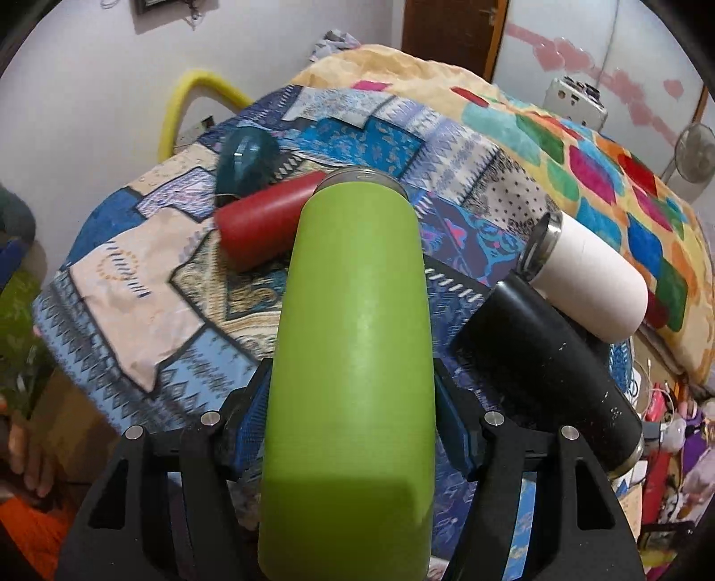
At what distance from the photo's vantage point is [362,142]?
1.527ft

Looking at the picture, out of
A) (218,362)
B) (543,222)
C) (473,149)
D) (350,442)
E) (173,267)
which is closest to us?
(350,442)

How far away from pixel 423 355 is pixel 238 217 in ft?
0.592

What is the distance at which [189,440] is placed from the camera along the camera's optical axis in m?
0.061

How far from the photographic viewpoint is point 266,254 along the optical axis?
22.3 centimetres

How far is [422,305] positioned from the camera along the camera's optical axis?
0.337 feet

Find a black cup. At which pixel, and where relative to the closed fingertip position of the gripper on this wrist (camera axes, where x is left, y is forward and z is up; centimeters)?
[550,362], offset (-13.1, 1.4, -0.7)

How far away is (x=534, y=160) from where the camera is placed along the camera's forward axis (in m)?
0.401

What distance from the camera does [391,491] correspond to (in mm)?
63

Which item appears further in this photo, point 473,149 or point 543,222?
point 473,149

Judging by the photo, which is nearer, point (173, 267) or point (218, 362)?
point (218, 362)

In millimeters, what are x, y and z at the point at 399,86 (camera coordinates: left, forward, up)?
(-109, 471, 461)

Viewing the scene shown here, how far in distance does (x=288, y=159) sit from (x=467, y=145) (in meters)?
0.308

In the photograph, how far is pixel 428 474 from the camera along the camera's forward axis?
0.238 feet

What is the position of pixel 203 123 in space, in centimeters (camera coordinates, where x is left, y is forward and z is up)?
(71.3, 101.3, 84.3)

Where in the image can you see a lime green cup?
[352,335]

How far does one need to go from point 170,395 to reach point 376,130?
20.00 inches

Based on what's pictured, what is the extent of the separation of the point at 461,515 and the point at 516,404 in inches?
3.88

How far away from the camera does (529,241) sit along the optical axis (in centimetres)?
24.2
